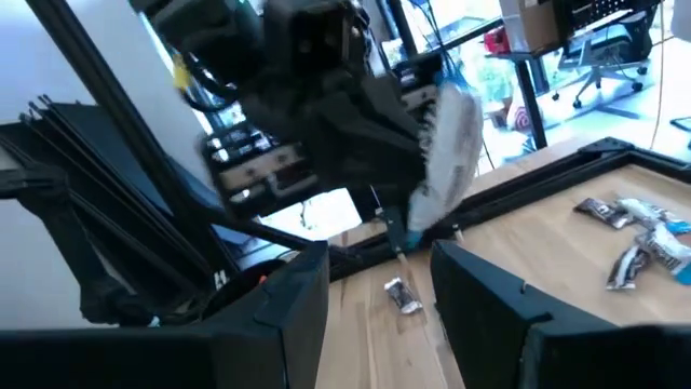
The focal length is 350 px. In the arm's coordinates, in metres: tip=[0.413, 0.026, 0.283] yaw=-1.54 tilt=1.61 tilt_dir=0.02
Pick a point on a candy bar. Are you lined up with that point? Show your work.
Candy bar: pixel (403, 295)
Going straight down, the gripper lands: below the image
Gap right in the image ~ -0.045 m
Gap up in the image ~ 0.354 m
Image right, in the arm's axes = (cos(yaw), sin(yaw)) = (cos(-1.54), sin(-1.54)) = (0.031, -1.000)
Image up, in the arm's axes = (-sin(yaw), cos(yaw)) = (1.000, 0.031)
Move = gap right * image right + gap up * image up = -0.045 * (0.031, -1.000) + 0.354 * (1.000, 0.031) = (0.353, 0.056) m
Goal = tip + move = (0.413, 0.026) + (0.353, 0.056) = (0.766, 0.082) m
Distance to move = sqrt(0.353**2 + 0.056**2) = 0.357 m
Lined up (within 0.02 m)? 0.357 >= 0.02, so no
